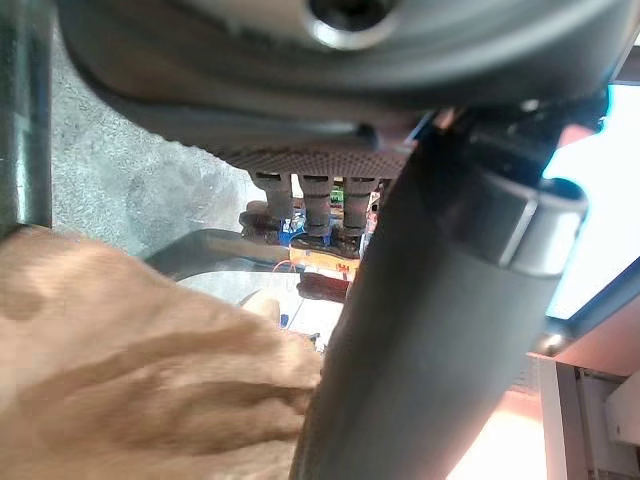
Q: Find the distance between the surface at x=446, y=385 and the camera. Measure in inches.
A: 3.1
Q: What's the camera depth reading for the surface at x=169, y=215? Measure in inches.
A: 31.6
Q: In terms of distance from the camera, by what margin does the surface at x=175, y=207 exceed the surface at x=429, y=289? Measure in inches.
A: 29.2
Q: How much is the distance from the surface at x=396, y=152 to the surface at x=446, y=385? Measure in inches.
A: 2.4
Q: At what distance from the camera does the surface at x=311, y=139 appear? Measure in inches.
A: 2.5
Q: Let me check the distance from the surface at x=169, y=215 to the surface at x=429, y=289. Measure in inches.
A: 34.4
Q: How far does the surface at x=567, y=134 lie from the point of view of this shot? Measure in inches.
A: 2.1
Q: How far from the camera would you say the surface at x=396, y=152 is? Measure in inches.
A: 2.7
